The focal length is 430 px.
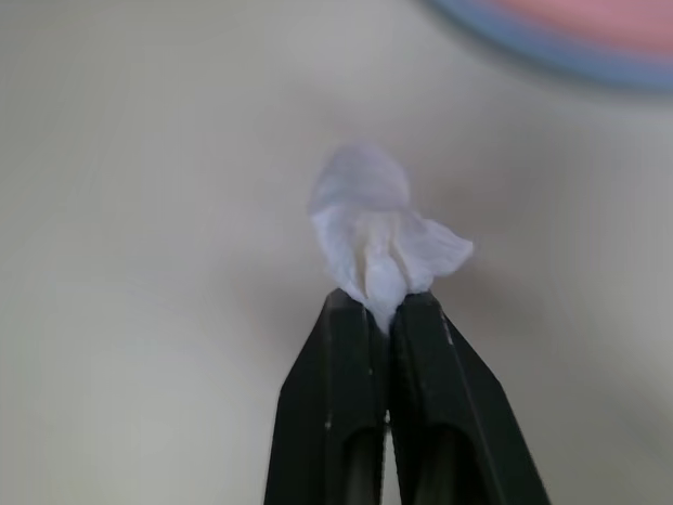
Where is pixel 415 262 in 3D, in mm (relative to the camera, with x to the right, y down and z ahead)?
(15, 2, 84)

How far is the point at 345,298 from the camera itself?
0.077 m

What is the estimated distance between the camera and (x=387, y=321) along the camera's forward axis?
75 mm

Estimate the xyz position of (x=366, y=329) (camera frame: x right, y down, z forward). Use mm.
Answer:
(5, 13, 70)

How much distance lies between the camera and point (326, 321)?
7.1 centimetres

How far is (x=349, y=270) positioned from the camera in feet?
0.268

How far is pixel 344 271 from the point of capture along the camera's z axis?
82 millimetres

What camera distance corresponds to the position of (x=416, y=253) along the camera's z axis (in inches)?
3.39

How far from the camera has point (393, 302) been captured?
76mm

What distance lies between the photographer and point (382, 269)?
0.265 ft

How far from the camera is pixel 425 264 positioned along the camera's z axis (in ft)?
0.278
